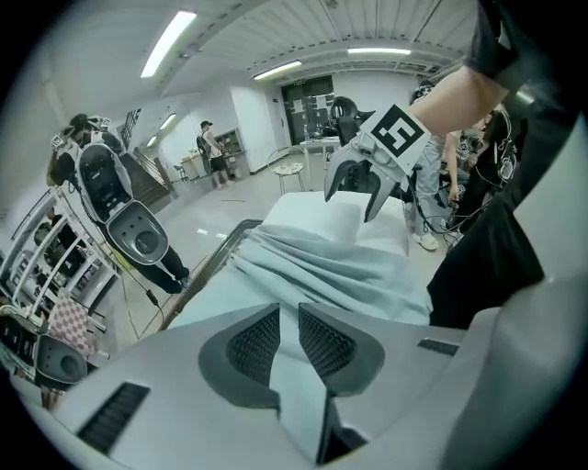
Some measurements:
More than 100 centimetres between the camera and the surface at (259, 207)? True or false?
true
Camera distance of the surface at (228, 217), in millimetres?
Its depth is about 2034 millimetres.
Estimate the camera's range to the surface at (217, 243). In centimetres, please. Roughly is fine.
The camera is 161 centimetres from the surface at (217, 243).
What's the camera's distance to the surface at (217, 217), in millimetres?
2103 millimetres or so.
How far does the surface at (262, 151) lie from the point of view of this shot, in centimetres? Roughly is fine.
Estimated at 356 centimetres.
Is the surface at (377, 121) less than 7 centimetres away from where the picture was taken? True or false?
false
